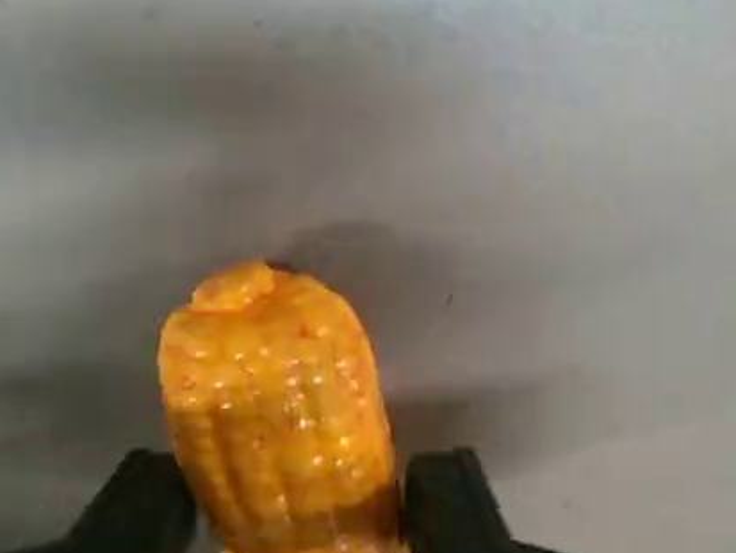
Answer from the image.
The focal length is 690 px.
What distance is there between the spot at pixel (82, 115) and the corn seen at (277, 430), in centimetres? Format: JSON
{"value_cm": 8.4}
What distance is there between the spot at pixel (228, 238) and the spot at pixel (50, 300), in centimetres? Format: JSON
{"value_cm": 4.6}
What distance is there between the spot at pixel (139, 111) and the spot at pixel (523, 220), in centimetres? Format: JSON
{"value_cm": 9.1}
